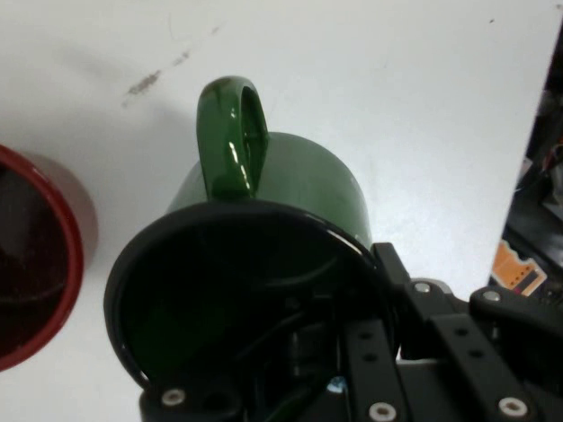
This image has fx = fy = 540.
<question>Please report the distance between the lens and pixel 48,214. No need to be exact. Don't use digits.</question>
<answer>Three hundred sixteen millimetres</answer>
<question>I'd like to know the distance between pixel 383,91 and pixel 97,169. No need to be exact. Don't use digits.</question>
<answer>One hundred eighty-two millimetres</answer>
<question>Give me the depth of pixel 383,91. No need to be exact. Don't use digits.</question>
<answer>Three hundred forty-eight millimetres</answer>
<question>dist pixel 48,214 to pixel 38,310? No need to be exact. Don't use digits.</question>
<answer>Fifty-five millimetres</answer>
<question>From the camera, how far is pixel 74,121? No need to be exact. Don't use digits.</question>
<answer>Three hundred thirteen millimetres</answer>
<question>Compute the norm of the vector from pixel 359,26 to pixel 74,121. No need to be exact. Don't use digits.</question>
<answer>One hundred eighty-one millimetres</answer>
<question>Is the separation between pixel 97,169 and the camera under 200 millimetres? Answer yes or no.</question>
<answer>No</answer>
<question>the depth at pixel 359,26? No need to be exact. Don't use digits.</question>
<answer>Three hundred forty millimetres</answer>
